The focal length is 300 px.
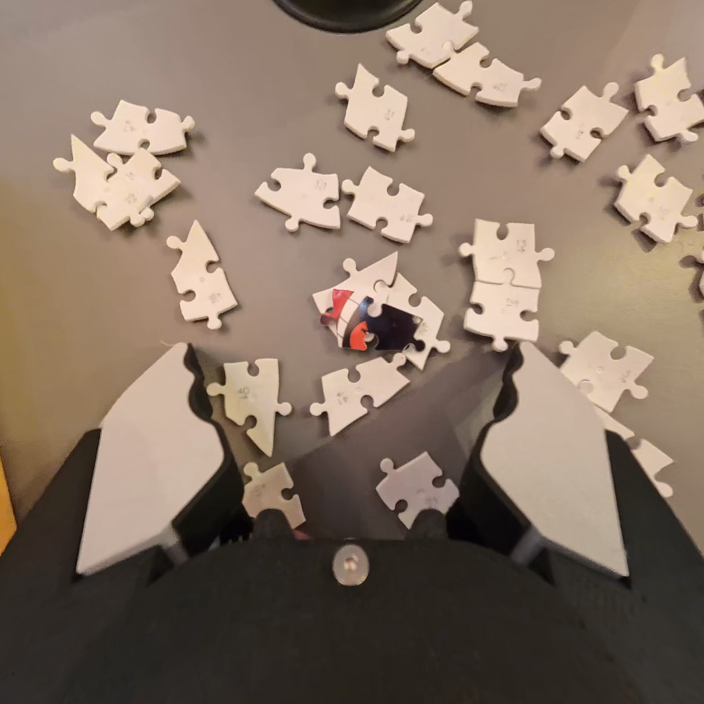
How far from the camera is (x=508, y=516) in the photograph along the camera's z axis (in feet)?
0.196

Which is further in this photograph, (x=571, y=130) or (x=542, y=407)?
(x=571, y=130)

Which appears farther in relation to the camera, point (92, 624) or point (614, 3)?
point (614, 3)

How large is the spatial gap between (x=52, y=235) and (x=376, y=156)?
152 mm

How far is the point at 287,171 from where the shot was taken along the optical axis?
0.448 ft

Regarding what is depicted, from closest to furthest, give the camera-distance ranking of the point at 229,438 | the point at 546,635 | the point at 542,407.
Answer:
1. the point at 546,635
2. the point at 542,407
3. the point at 229,438

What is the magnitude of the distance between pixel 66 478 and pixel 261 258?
0.102 m

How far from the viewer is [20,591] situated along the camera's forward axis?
0.161ft

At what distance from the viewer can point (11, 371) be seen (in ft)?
0.438

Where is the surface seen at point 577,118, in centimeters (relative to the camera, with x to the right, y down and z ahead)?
(10.2, -10.6, 13.8)

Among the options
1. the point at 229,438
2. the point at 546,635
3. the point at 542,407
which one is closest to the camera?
the point at 546,635

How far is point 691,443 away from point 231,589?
0.183 m

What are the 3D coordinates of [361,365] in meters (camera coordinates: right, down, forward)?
(0.004, 0.006, 0.131)

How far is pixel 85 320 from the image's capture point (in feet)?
0.443

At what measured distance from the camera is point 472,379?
0.132 meters

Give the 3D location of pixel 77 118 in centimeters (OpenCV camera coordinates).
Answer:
(-12.7, -10.8, 14.1)

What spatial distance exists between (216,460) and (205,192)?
4.92 inches

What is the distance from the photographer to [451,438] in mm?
131

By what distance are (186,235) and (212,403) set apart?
0.077 m

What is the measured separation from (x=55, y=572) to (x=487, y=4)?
0.819 feet

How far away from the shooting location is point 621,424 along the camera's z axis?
5.06 inches

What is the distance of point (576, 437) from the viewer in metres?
0.075

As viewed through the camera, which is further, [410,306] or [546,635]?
[410,306]
